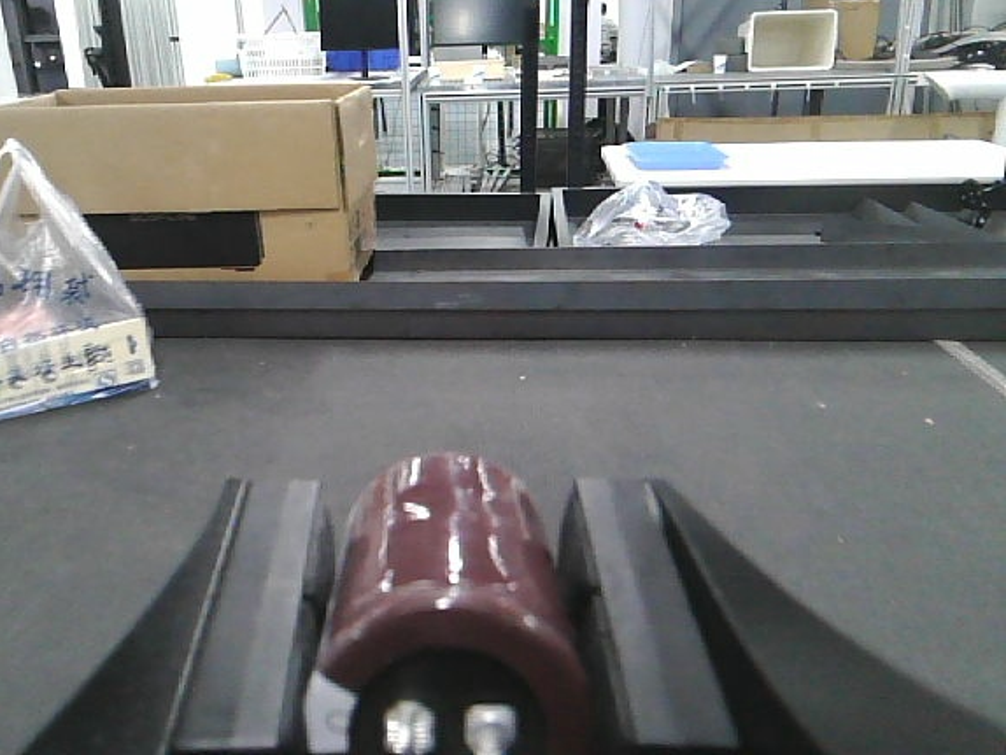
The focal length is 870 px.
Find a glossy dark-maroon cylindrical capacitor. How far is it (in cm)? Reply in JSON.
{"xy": [454, 599], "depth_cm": 8.8}
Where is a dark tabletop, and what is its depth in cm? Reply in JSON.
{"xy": [814, 442], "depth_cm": 78.3}
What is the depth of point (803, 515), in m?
0.68
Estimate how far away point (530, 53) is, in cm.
183.7
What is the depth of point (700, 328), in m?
1.00
